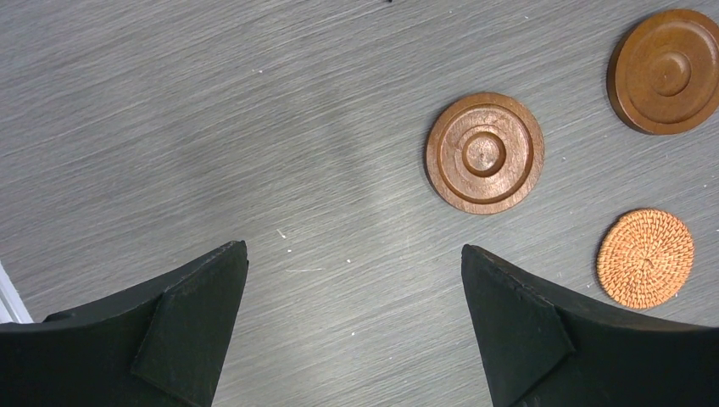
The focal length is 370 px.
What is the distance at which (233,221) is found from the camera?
334mm

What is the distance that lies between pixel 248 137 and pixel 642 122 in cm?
35.9

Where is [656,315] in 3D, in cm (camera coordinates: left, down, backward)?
(-30.5, 11.2, -37.1)

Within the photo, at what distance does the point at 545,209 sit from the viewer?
350 millimetres

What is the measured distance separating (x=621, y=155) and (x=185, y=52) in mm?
410

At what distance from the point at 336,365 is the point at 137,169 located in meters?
0.260

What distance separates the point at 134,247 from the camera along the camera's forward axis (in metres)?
0.332

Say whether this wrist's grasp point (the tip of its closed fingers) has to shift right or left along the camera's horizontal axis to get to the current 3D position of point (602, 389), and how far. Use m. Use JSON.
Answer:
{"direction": "right", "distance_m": 0.046}

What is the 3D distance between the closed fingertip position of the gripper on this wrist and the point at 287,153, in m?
0.200

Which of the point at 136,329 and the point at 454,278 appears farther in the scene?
the point at 454,278

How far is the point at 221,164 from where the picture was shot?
12.86 inches

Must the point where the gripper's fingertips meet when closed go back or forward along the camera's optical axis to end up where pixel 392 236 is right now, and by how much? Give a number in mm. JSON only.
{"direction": "forward", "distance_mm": 195}

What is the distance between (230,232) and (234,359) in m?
0.125

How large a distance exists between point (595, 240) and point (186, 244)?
15.40 inches

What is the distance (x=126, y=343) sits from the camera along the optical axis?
7.3 cm

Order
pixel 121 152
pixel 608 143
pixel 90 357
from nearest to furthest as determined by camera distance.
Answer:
1. pixel 90 357
2. pixel 121 152
3. pixel 608 143

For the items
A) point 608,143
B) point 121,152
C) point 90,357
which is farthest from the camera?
point 608,143

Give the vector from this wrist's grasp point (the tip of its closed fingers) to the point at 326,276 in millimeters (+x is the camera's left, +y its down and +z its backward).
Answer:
(28, 49, -197)

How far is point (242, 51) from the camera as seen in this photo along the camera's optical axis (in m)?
0.315

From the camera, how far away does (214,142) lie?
0.324 m

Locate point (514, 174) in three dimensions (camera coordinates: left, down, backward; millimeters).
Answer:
(-142, -29, -334)

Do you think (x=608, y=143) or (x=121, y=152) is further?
(x=608, y=143)

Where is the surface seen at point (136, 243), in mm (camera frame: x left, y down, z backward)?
(203, 35, -332)

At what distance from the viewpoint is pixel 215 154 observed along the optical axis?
32.5cm

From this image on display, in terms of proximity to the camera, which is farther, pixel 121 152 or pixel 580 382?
pixel 121 152

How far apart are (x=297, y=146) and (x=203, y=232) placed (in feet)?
0.382

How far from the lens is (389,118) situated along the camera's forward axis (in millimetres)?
330
